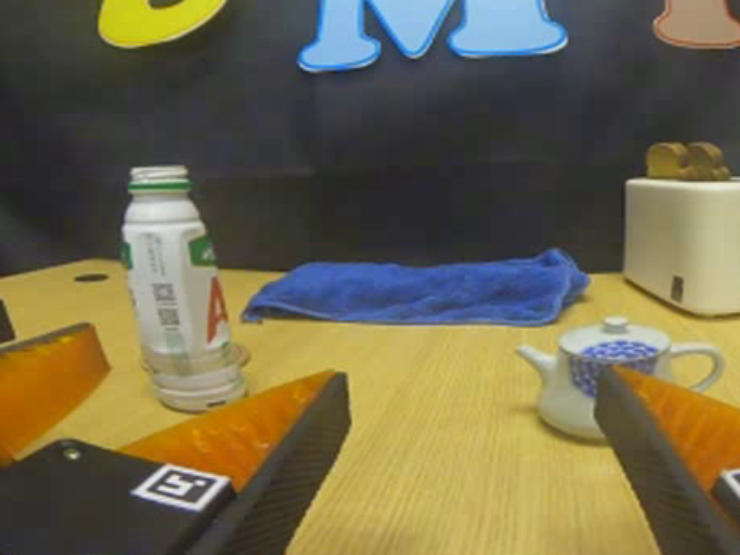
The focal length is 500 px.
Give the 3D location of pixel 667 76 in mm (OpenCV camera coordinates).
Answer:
(403, -304, 523)

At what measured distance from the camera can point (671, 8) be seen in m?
0.486

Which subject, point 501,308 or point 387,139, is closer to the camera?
point 501,308

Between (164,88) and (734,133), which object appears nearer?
(734,133)

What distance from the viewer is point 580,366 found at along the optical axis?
0.804ft

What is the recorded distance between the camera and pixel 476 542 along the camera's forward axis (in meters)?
0.177

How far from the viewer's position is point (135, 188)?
0.265 meters

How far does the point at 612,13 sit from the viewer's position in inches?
20.15

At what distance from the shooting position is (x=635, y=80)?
53.6cm

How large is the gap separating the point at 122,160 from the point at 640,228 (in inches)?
31.72

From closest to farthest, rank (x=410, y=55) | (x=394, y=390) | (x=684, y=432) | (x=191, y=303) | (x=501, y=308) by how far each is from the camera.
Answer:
(x=684, y=432) → (x=191, y=303) → (x=394, y=390) → (x=501, y=308) → (x=410, y=55)

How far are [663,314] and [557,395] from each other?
0.892ft

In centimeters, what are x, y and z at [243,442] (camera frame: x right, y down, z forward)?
(-3.2, 4.7, 11.1)

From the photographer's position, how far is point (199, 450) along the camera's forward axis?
104 millimetres

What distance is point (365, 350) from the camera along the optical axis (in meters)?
0.427

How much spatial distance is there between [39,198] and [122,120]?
1.016ft

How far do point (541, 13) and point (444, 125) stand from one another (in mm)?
226

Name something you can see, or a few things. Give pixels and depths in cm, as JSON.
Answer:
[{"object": "teapot", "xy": [572, 402], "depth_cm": 25.1}]
